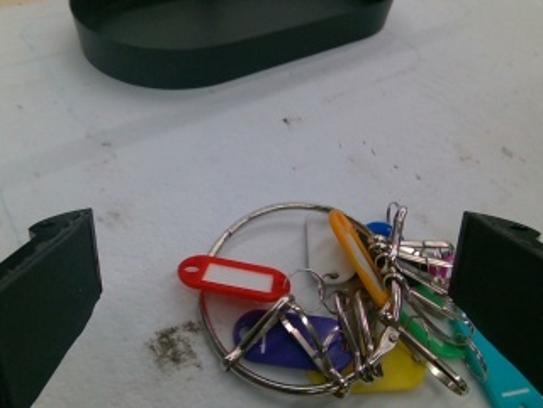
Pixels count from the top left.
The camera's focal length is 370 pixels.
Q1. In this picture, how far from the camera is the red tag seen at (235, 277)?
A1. Roughly 15 cm

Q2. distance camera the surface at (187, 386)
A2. Roughly 14 cm

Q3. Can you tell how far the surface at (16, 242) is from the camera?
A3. Roughly 16 cm

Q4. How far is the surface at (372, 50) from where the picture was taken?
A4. Roughly 33 cm

